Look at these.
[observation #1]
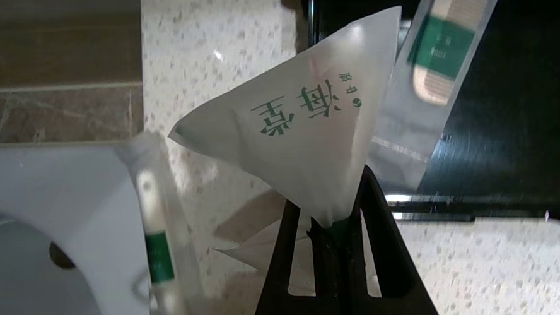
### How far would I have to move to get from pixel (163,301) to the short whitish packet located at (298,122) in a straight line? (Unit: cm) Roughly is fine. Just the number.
17

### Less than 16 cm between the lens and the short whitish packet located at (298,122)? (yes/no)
Yes.

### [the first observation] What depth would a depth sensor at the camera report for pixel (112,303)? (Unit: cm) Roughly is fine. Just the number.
48

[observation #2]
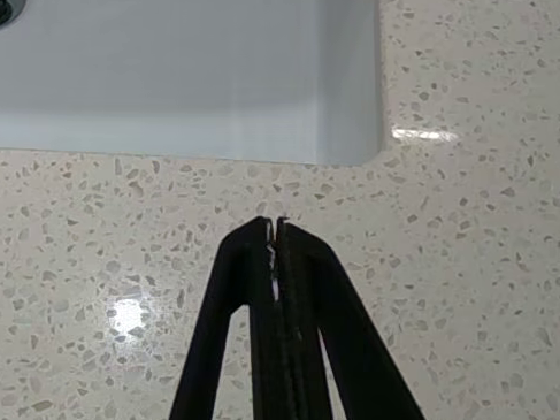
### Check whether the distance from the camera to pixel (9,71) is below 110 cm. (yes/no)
Yes.

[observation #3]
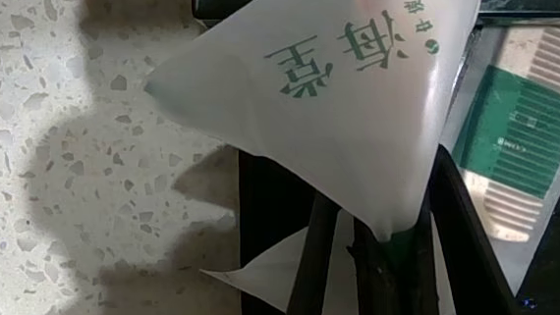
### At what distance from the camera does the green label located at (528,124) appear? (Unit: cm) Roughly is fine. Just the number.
17

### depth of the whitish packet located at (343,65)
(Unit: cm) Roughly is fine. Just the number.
10

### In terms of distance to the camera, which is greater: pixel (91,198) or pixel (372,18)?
pixel (91,198)

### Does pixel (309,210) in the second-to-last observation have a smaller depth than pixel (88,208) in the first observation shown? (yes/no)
Yes.

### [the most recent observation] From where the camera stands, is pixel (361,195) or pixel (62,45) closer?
pixel (361,195)

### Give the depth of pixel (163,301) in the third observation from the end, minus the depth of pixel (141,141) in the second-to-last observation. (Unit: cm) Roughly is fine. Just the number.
-21

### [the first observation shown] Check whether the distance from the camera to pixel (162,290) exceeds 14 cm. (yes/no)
Yes.

